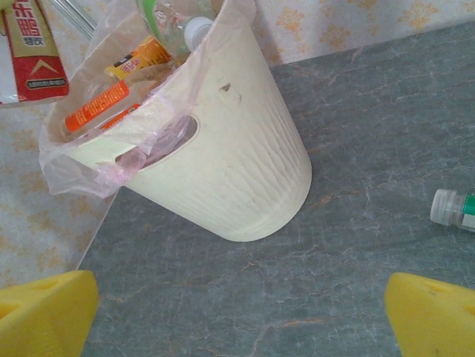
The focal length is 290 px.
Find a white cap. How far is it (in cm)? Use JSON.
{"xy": [197, 27], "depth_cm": 24.8}
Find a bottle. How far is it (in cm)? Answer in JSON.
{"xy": [453, 208], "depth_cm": 30.9}
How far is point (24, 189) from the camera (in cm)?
64.9
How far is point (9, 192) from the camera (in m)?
0.63
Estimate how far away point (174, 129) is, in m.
0.25
